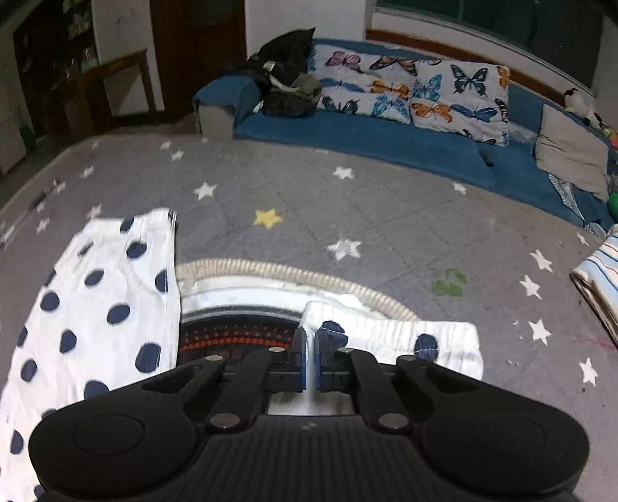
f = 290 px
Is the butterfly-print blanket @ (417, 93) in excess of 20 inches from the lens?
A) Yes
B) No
A) Yes
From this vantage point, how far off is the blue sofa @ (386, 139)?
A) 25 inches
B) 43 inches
B) 43 inches
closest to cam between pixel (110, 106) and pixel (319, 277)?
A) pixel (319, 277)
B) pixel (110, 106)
A) pixel (319, 277)
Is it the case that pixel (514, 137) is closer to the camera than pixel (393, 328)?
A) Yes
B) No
B) No
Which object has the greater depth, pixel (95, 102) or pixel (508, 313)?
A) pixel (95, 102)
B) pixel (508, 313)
A) pixel (95, 102)
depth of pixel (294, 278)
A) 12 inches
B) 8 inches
B) 8 inches
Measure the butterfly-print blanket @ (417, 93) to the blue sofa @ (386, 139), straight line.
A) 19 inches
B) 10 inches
A) 19 inches
